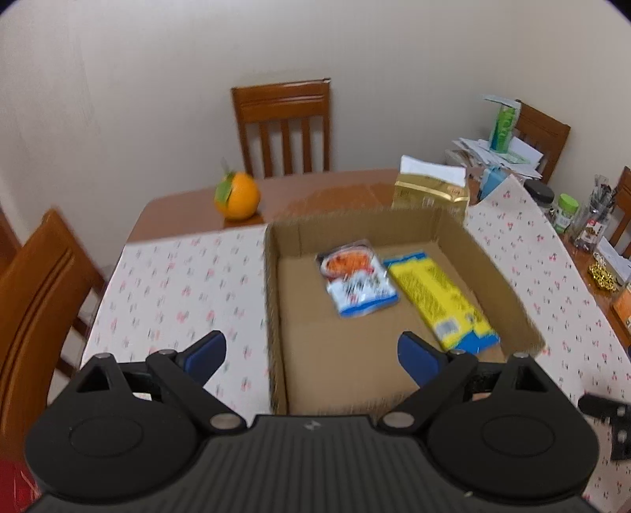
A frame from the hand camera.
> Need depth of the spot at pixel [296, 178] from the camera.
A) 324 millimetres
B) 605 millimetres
B
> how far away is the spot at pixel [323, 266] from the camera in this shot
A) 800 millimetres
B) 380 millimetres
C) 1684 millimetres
B
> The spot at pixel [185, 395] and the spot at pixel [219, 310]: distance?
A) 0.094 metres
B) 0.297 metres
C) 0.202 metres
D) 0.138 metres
B
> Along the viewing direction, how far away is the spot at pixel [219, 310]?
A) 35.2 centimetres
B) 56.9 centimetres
A
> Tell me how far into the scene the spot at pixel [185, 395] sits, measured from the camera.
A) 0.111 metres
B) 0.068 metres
B
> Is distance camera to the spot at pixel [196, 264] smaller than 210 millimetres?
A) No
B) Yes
A
